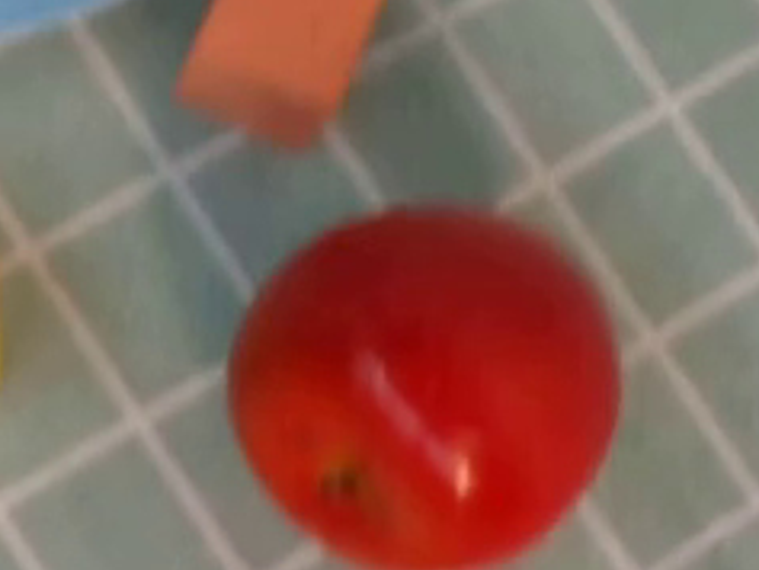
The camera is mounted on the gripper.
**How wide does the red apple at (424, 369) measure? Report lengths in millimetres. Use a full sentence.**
The physical width of the red apple at (424, 369) comes out to 82 mm.

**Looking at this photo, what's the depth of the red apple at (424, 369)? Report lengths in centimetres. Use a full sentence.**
In this image, the depth of the red apple at (424, 369) is roughly 39.6 cm.

